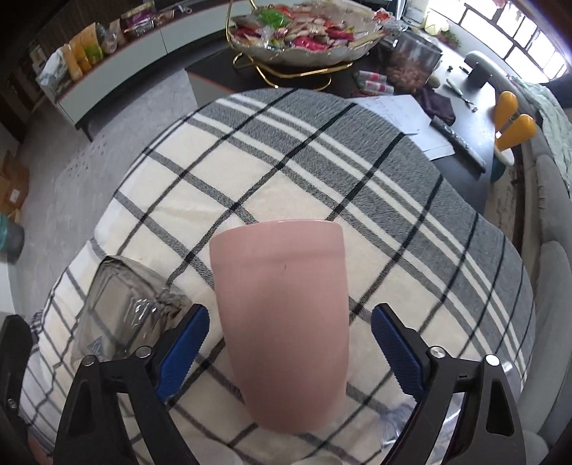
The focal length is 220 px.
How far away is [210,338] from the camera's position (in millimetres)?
141

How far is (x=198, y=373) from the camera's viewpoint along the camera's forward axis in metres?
0.133

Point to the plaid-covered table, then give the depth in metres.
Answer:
(322,150), 0.181 metres

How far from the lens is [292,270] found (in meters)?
0.086

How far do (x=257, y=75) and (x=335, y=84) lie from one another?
5.93 inches

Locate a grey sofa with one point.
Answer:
(551, 215)

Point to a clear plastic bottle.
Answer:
[400,419]

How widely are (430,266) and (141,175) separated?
0.275 meters

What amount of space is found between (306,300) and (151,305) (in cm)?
8.0

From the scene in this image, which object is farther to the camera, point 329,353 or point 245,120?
point 245,120

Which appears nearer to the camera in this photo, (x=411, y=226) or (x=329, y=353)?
(x=329, y=353)

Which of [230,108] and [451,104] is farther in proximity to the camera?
[451,104]

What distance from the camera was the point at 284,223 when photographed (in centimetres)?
8.5

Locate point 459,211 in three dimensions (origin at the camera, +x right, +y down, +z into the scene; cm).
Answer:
(17.5, -3.6, 17.4)

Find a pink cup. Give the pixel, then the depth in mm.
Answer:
(282,322), 85 mm

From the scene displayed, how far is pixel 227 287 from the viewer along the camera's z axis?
0.092 meters

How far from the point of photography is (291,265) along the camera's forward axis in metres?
0.085

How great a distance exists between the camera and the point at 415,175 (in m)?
0.180

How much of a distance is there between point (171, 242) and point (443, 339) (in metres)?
0.241

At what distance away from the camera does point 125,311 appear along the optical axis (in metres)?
0.091

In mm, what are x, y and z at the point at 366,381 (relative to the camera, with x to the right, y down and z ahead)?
(58, 102, 137)
